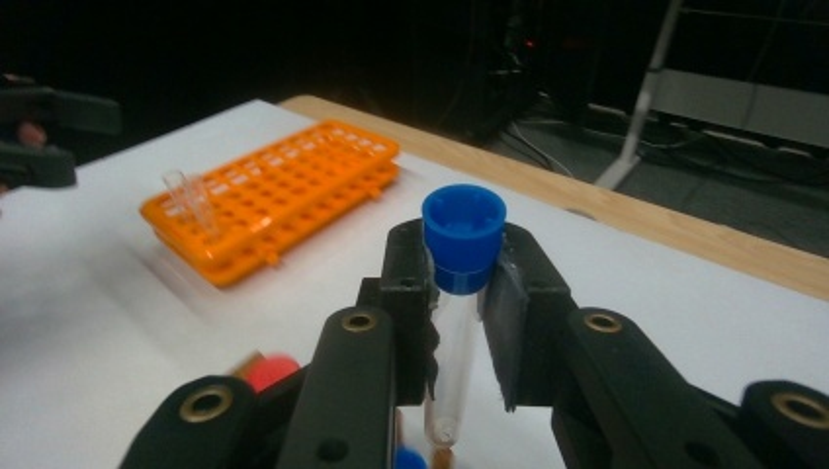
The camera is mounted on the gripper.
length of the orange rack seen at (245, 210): 24.2 centimetres.
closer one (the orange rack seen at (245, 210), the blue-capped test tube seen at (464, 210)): The blue-capped test tube.
